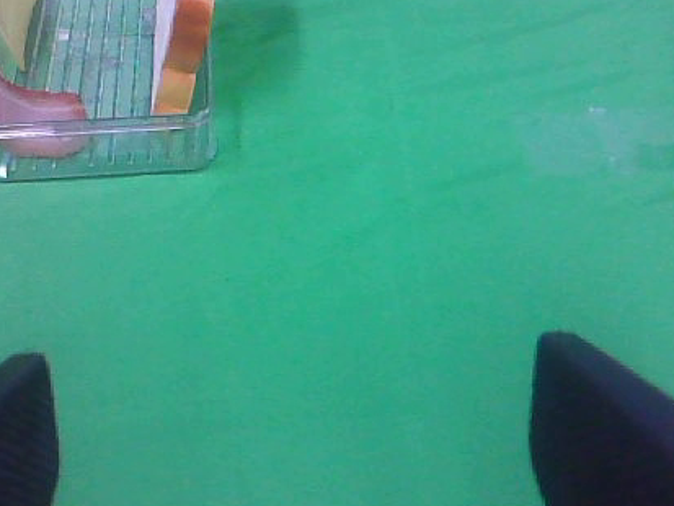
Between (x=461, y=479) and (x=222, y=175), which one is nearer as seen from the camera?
(x=461, y=479)

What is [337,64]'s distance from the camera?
0.508m

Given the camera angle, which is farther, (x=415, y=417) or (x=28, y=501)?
(x=415, y=417)

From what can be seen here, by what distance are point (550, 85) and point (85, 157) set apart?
0.281m

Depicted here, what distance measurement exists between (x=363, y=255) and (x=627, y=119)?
0.610ft

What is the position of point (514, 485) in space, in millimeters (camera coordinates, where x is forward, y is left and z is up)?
(362, -74, -97)

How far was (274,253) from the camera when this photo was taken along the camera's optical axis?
42.4 cm

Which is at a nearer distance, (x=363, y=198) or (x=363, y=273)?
(x=363, y=273)

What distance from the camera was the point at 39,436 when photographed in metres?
0.111

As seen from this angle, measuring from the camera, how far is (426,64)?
0.510 meters

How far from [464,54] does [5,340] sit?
0.319 meters

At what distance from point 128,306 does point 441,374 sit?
155 millimetres

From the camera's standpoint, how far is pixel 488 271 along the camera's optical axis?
42.3 cm

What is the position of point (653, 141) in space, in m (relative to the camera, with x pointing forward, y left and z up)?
(0.480, -0.180, 0.065)

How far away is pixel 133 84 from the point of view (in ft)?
1.607

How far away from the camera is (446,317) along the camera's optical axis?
16.00 inches

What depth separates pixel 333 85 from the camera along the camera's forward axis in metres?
0.496

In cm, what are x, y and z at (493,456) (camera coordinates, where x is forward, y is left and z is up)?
(36.9, -6.7, -8.7)

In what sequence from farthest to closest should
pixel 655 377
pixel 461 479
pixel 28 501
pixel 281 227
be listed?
pixel 281 227 > pixel 655 377 > pixel 461 479 > pixel 28 501

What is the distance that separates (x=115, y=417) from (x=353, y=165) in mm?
188

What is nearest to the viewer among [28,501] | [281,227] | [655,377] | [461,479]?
[28,501]

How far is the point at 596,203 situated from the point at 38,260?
11.70 inches

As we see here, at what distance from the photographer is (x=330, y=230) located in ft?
1.421
